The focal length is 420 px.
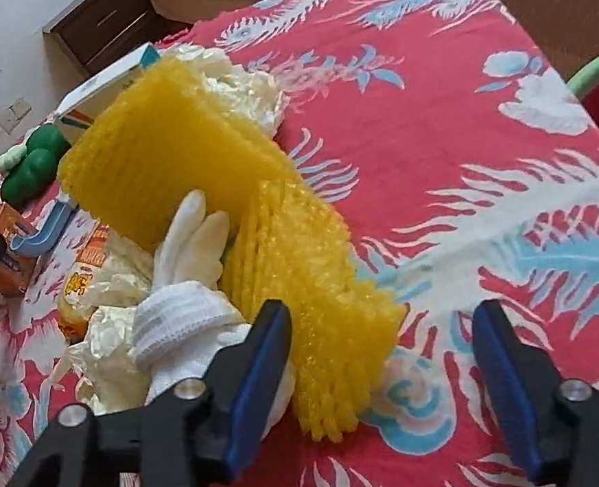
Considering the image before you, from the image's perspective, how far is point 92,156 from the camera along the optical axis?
0.138 meters

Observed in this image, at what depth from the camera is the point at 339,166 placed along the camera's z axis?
19.1cm

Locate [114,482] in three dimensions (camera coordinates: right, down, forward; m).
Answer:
(-0.043, 0.052, 0.075)

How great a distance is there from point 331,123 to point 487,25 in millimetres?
114

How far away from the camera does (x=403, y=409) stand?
0.406ft

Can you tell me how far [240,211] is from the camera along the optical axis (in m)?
0.149

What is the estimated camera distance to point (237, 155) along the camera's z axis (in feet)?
0.463

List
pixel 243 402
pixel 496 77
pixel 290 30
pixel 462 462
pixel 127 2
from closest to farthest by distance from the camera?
pixel 243 402
pixel 462 462
pixel 496 77
pixel 290 30
pixel 127 2

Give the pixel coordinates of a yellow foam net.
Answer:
[307, 275]

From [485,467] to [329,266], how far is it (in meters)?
0.077

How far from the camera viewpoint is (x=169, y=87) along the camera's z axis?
0.123 metres

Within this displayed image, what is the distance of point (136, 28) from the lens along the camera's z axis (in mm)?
1528

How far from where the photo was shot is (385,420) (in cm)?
12.4

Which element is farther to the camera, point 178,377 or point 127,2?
point 127,2

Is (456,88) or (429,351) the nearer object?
(429,351)

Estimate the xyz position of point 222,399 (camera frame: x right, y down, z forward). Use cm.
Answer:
(-1.7, 3.3, 8.4)

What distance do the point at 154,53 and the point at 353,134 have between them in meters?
0.102

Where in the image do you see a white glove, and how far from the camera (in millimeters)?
(185,315), 118 millimeters

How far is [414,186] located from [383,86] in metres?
0.074
